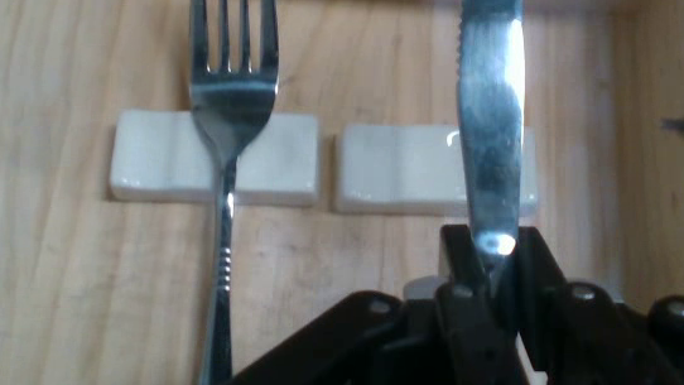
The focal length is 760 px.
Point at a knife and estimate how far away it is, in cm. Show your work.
Position in the image: (494, 82)
Opposite edges: (459, 70), (524, 70)
Size in the image = 524 - 459 = 65 px
Real size ~ 1.4 cm
Distance = focal length * real size / size in the image = 760 * 1.4 / 65 = 16.4 cm
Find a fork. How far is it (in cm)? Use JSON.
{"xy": [231, 82], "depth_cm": 27.8}
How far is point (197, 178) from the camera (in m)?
0.273
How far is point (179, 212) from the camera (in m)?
0.284
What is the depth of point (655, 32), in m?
0.298
